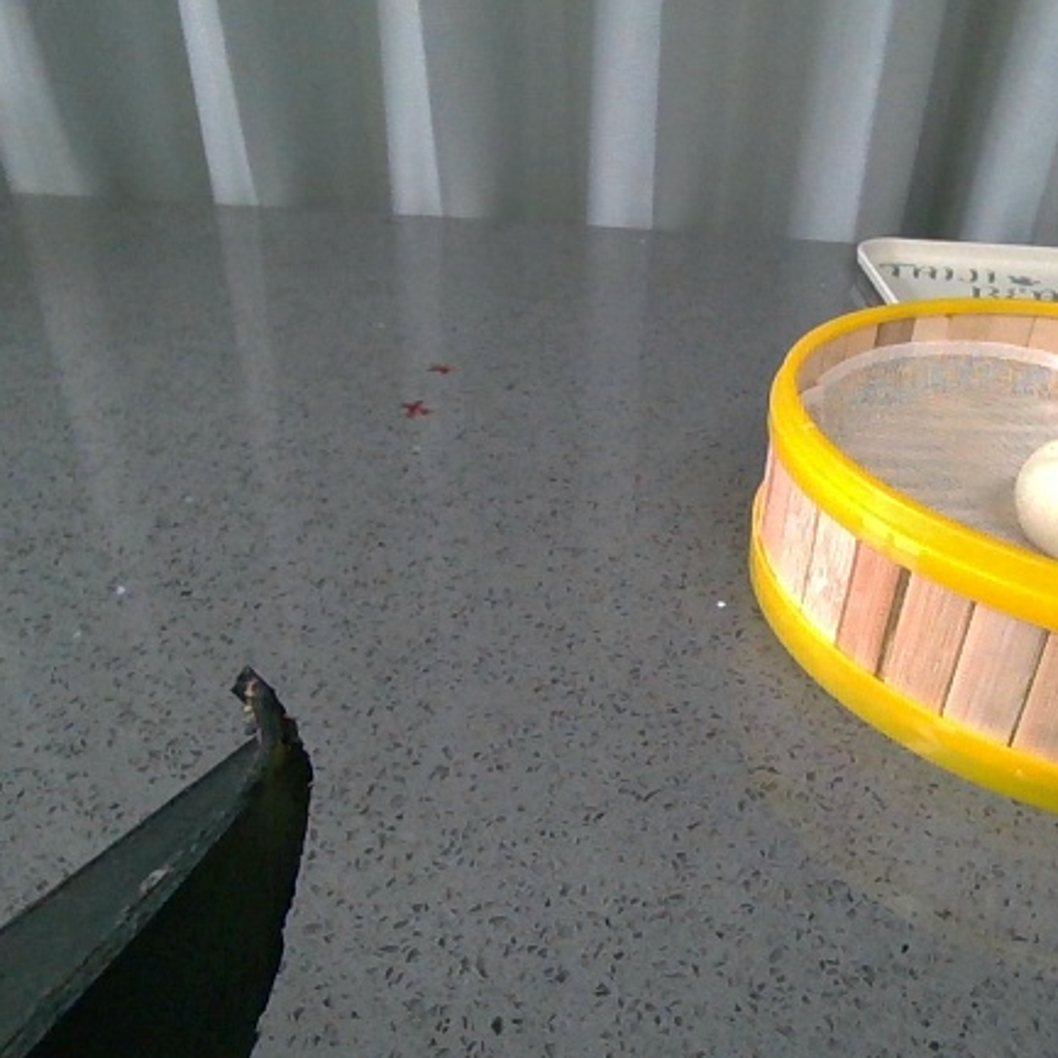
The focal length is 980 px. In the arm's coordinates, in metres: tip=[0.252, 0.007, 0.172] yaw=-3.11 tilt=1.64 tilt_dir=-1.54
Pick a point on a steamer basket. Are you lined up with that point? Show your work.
Steamer basket: at (990, 660)
Where the gripper would land if lowered straight down: below the picture
Gap right in the picture ≈ 0.084 m
Gap up in the picture ≈ 0.119 m
Picture right, in the arm's axes = (cos(yaw), sin(yaw)) = (cos(-3.11), sin(-3.11)) = (-1.000, -0.032)
Picture up, in the arm's axes = (-sin(yaw), cos(yaw)) = (0.032, -1.000)
Move = gap right × picture right + gap up × picture up = 0.084 × (-1.000, -0.032) + 0.119 × (0.032, -1.000) = (-0.080, -0.122) m
Target = tip + move = (0.252, 0.007) + (-0.080, -0.122) = (0.172, -0.115) m
Length of the move = √((-0.080)² + (-0.122)²) = 0.146 m
Lined up (within 0.02 m)? 0.146 ≥ 0.02, so no
